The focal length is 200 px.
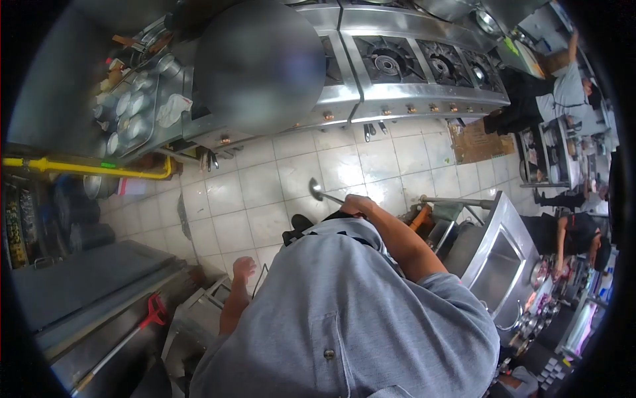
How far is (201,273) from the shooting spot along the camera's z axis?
1372 mm

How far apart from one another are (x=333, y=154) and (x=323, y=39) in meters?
0.869

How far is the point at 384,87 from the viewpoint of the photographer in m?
0.746

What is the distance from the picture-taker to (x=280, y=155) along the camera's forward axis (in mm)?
1455

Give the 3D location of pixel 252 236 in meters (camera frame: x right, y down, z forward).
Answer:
(-0.458, 0.291, 1.465)

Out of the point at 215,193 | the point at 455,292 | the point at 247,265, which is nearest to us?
the point at 455,292

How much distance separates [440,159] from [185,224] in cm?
223.0

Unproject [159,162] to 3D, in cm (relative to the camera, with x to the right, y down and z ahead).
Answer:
(-112.9, -26.1, 116.2)

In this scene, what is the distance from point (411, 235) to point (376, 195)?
1105 mm

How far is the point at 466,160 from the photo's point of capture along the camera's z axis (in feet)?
4.856

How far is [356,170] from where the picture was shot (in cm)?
149.4

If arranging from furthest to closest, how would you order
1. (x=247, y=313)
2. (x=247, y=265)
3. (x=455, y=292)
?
(x=247, y=265) → (x=247, y=313) → (x=455, y=292)

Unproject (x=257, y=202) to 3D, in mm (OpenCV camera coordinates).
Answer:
(-418, 30, 1477)

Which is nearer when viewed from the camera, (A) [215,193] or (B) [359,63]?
(B) [359,63]

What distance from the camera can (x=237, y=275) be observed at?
2.024ft

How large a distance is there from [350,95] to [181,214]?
1552 mm

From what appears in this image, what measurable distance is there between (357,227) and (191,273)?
1.355 metres

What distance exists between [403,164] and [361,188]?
1.311 feet

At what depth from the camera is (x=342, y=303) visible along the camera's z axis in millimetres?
246

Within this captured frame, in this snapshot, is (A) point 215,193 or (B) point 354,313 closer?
(B) point 354,313

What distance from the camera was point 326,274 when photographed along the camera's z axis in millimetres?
327

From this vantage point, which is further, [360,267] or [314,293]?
[360,267]

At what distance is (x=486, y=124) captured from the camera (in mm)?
1500
